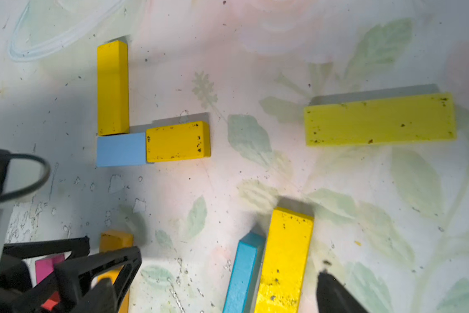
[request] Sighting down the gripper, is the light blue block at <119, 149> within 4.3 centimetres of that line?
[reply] No
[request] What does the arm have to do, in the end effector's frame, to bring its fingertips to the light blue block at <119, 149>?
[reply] You'd move 8.7 centimetres left, 5.7 centimetres down and 17.4 centimetres forward.
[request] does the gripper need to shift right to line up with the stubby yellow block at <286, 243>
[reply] Yes
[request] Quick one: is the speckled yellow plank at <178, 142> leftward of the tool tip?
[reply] Yes
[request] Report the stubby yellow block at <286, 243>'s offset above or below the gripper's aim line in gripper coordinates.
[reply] Move 7.8 centimetres down.
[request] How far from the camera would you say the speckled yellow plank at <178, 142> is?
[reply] 25.2 centimetres, roughly.
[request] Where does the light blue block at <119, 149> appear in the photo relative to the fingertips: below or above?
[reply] In the photo, the light blue block at <119, 149> is above the fingertips.
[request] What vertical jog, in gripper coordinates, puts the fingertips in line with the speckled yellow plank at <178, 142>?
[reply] Move 3.9 centimetres down.
